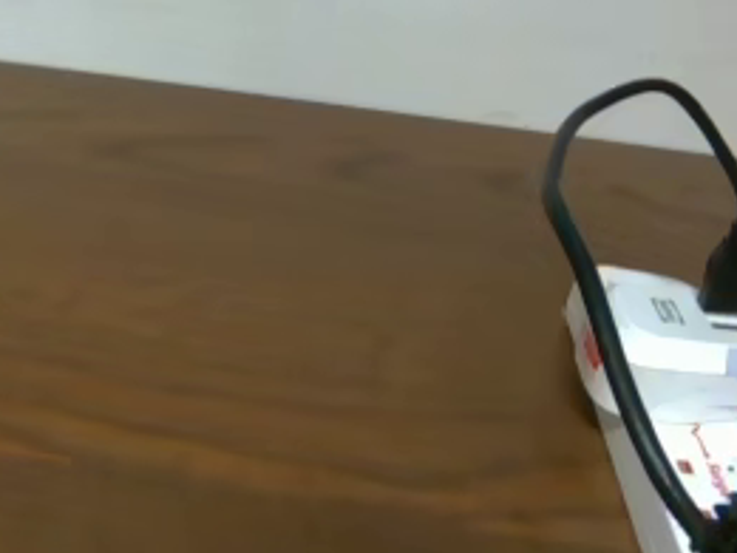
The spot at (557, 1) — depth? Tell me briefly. The range from the camera to the spot at (557, 1) is 570 mm.
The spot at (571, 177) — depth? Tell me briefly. The range from the camera to the spot at (571, 177) is 558 mm.
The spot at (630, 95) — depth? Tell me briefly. The range from the camera to the spot at (630, 95) is 598 mm.
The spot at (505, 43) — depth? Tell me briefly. The range from the camera to the spot at (505, 43) is 585 mm.
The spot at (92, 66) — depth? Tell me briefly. The range from the camera to the spot at (92, 66) is 589 mm.
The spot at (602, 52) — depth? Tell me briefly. The range from the camera to the spot at (602, 52) is 590 mm.
